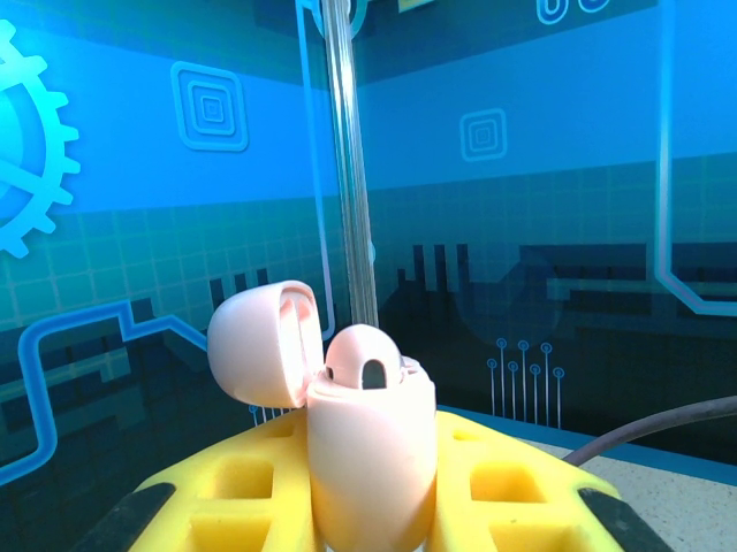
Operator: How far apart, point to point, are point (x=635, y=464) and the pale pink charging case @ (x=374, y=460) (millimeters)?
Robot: Approx. 695 mm.
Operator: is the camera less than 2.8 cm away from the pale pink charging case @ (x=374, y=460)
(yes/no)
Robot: No.
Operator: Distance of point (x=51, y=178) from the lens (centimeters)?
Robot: Approx. 47.4 cm.
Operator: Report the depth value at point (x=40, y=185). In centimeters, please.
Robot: Approx. 46.7 cm.
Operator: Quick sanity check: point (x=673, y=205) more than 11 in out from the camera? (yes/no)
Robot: Yes.
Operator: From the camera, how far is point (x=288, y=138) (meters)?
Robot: Approx. 0.748 m.
